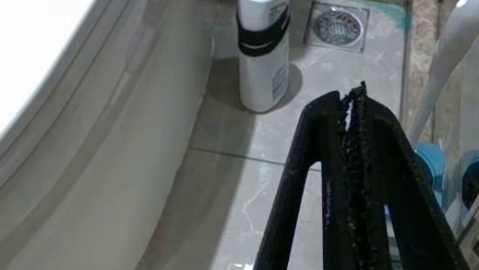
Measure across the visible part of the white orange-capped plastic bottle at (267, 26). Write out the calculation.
Actual size ≈ 6.2 cm
Edges: (237, 26), (288, 26)
Size in the image = 288 - 237 = 51 px
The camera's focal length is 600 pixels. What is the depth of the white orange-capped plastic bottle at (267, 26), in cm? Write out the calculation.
Distance from the camera = focal length * actual size / size in the image = 600 * 6.2 / 51 = 72.9 cm
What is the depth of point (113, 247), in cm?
65.6
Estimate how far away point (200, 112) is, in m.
0.844
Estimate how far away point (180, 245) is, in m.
0.732
